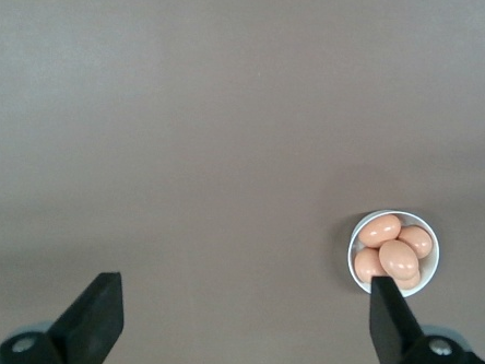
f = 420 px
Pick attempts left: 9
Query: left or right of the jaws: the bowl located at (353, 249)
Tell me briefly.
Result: Right, no doubt.
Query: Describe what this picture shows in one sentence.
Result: A small white bowl of brown eggs sits on a plain greyish surface, with two black gripper fingers reaching in from the bottom of the view.
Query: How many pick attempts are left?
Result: 9 attempts
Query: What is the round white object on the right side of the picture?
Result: A white bowl
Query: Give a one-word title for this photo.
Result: Eggs
